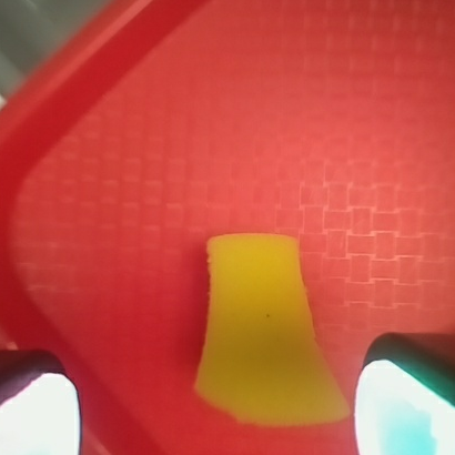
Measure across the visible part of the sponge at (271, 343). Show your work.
Real span ~ 5.3 cm
Endpoints: (271, 234), (271, 425)
Apparent span = 425 - 234 = 191 px
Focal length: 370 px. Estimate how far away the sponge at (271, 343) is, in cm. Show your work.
Distance from the camera = focal length * real span / apparent span = 370 * 5.3 / 191 = 10.3 cm
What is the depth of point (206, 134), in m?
0.13
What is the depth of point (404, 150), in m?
0.12
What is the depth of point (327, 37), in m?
0.13
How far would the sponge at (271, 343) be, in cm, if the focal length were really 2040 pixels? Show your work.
Distance from the camera = focal length * real span / apparent span = 2040 * 5.3 / 191 = 56.6 cm
